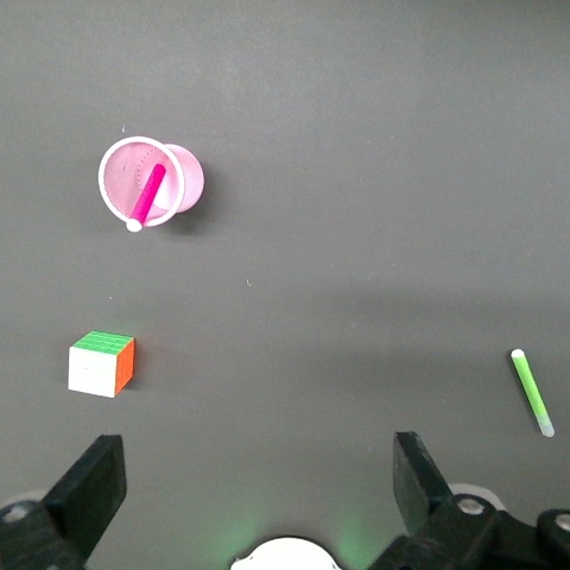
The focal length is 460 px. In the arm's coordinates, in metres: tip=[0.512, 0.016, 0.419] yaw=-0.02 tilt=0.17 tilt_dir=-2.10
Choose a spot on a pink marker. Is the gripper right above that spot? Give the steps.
Pink marker: pixel (137, 220)
Where the gripper would land: (309, 260)
Error right in the picture ≈ -0.167 m
Error up in the picture ≈ 0.063 m
Picture right, in the arm's axes = (cos(yaw), sin(yaw)) = (cos(-0.02), sin(-0.02)) = (1.000, -0.020)
Picture up, in the arm's axes = (-sin(yaw), cos(yaw)) = (0.020, 1.000)
Move = error right × picture right + error up × picture up = -0.167 × (1.000, -0.020) + 0.063 × (0.020, 1.000) = (-0.166, 0.066) m
Goal = tip + move = (0.512, 0.016) + (-0.166, 0.066) = (0.346, 0.082) m
Distance to move = √((-0.166)² + 0.066²) = 0.179 m
Lined up (within 0.02 m)? 0.179 ≥ 0.02, so no
